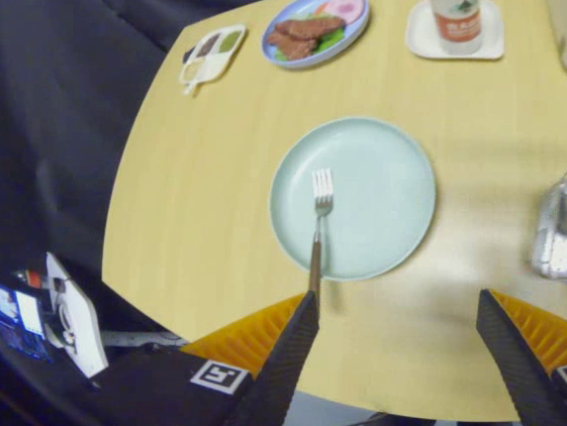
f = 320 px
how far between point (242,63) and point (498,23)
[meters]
0.458 m.
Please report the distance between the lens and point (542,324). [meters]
0.085 m.
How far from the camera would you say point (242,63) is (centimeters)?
55.2 cm.
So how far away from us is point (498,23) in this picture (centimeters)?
28.3 cm.
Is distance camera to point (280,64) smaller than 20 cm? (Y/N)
N.
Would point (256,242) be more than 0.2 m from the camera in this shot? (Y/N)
Y.
